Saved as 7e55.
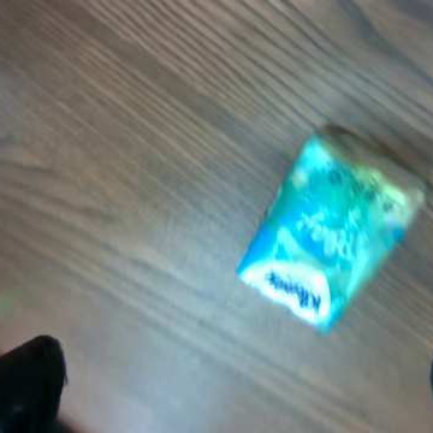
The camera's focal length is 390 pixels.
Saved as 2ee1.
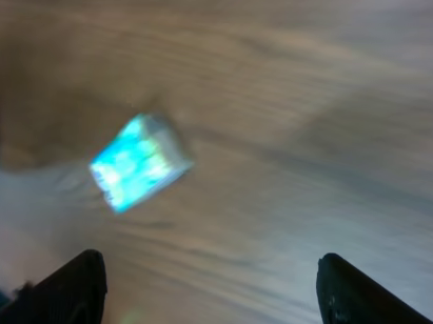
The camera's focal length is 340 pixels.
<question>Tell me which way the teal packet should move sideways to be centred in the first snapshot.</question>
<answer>Left.</answer>
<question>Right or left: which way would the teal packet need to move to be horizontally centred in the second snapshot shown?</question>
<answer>Right.</answer>
